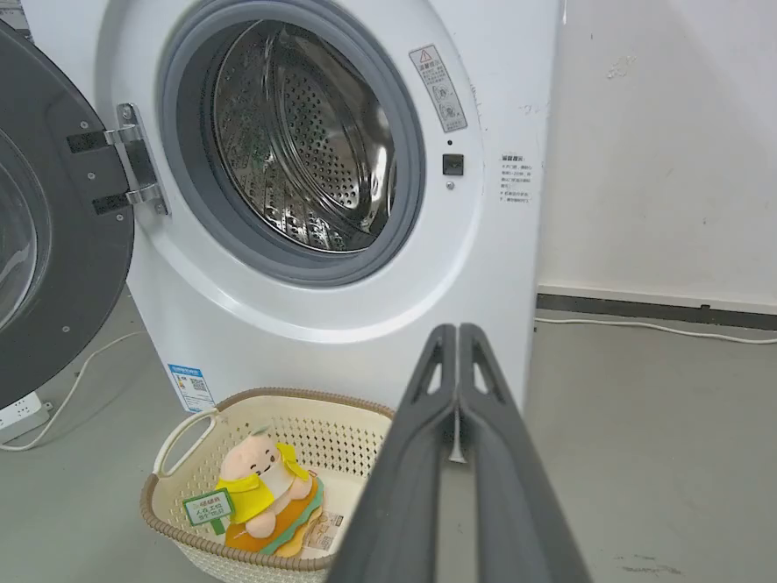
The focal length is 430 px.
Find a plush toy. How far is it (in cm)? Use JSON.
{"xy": [275, 489], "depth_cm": 54.0}
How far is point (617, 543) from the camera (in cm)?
58.2
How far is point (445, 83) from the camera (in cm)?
41.3
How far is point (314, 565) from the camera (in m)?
0.419
